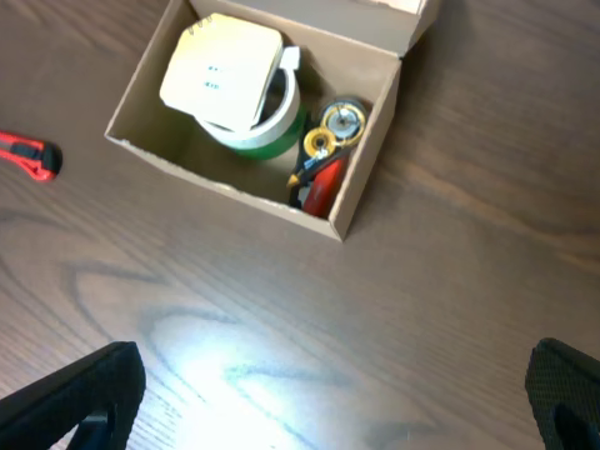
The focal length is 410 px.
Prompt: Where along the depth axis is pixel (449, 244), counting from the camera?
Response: Depth: 35.8 cm.

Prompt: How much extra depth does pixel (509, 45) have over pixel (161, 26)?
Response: It's 5.1 cm farther away.

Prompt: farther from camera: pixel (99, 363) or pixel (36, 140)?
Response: Pixel (36, 140) sits farther back.

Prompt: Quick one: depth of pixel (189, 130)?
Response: It's roughly 41.5 cm from the lens.

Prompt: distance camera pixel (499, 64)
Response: It's roughly 37.8 cm from the lens.

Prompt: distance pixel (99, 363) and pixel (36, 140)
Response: About 44.8 cm.

